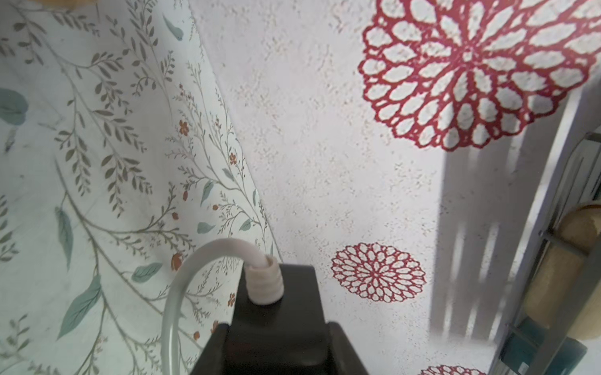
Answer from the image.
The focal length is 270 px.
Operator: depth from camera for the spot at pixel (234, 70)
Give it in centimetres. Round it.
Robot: 33 centimetres.
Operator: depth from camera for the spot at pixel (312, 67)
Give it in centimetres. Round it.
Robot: 31 centimetres.
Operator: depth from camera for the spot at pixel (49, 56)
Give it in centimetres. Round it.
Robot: 15 centimetres.
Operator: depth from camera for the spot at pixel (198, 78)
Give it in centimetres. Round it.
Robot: 28 centimetres.
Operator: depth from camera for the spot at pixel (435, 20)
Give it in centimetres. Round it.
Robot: 26 centimetres.
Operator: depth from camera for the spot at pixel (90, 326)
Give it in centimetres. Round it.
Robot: 17 centimetres.
